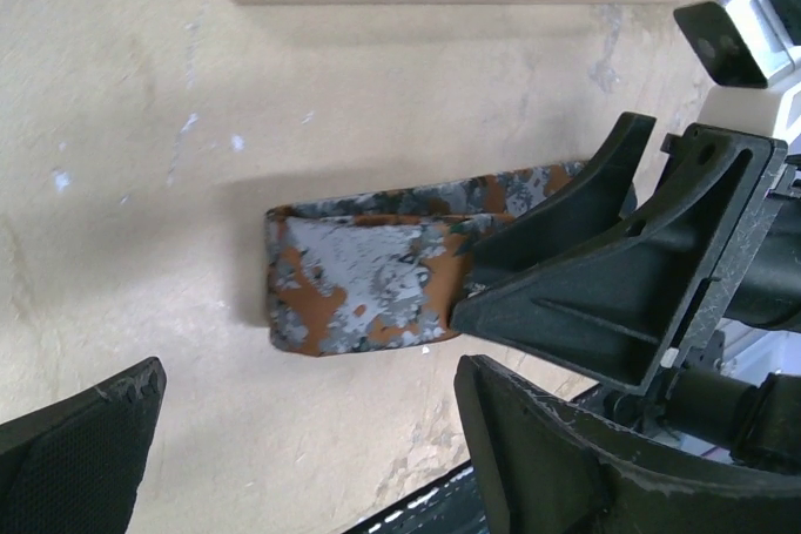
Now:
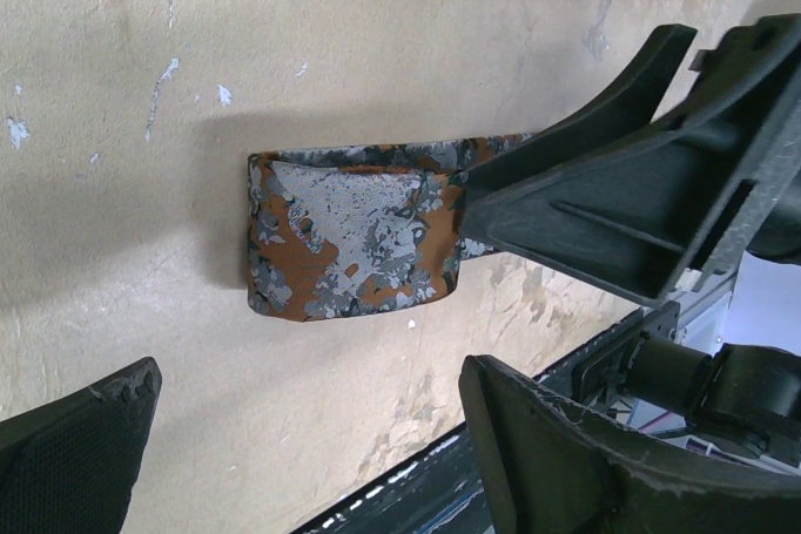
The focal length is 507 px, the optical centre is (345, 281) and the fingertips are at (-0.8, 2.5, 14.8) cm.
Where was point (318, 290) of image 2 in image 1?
[330, 329]
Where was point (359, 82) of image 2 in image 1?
[363, 125]
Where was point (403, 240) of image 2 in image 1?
[408, 283]
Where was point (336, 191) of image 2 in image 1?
[343, 242]
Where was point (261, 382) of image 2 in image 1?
[276, 402]
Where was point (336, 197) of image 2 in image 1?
[343, 247]
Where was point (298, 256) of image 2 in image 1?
[312, 299]
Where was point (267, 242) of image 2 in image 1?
[284, 287]
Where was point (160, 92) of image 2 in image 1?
[180, 142]
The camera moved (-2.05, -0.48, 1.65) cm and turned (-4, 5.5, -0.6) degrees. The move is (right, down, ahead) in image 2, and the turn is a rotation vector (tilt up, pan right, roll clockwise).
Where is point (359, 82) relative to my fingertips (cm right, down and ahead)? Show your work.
Match in image 1: (363, 125)
Lens distortion: small
With the camera's turn undone = (363, 125) rotated by (4, -5.5, 0.6) degrees = (316, 85)
Parallax in x = 316 - 359 = -43 px
Pixels from centre = 316 - 345 = -29 px
Depth = (focal length × move right - pixels from centre × move ahead) / parallax = (507 × (-2.05) - (-29) × 1.65) / (-43) = (-1039.35 - (-47.85)) / (-43) = -991.5 / (-43) = 23.1 cm
Right of the camera = (x - centre x) × depth / focal length = (359 - 345) × 23.1 / 507 = 0.6 cm
Down from the camera = (y - centre y) × depth / focal length = (82 - 281) × 23.1 / 507 = -9.1 cm
Offset = (right, down, depth) - fingertips = (0.6, -9.1, 23.1) - (-0.8, 2.5, 14.8) = (1.4, -11.6, 8.3) cm
Would closing now pinch that exact spot? no
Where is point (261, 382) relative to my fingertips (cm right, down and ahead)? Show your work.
Match in image 1: (276, 402)
Lens distortion: small
With the camera's turn undone = (276, 402) rotated by (4, -5.5, 0.6) degrees = (226, 366)
Parallax in x = 226 - 261 = -35 px
Pixels from centre = 226 - 345 = -119 px
Depth = (focal length × move right - pixels from centre × move ahead) / parallax = (507 × (-2.05) - (-119) × 1.65) / (-35) = (-1039.35 - (-196.35)) / (-35) = -843 / (-35) = 24.1 cm
Right of the camera = (x - centre x) × depth / focal length = (261 - 345) × 24.1 / 507 = -4.0 cm
Down from the camera = (y - centre y) × depth / focal length = (382 - 281) × 24.1 / 507 = 4.8 cm
Offset = (right, down, depth) - fingertips = (-4.0, 4.8, 24.1) - (-0.8, 2.5, 14.8) = (-3.2, 2.3, 9.3) cm
Would closing now pinch that exact spot? no
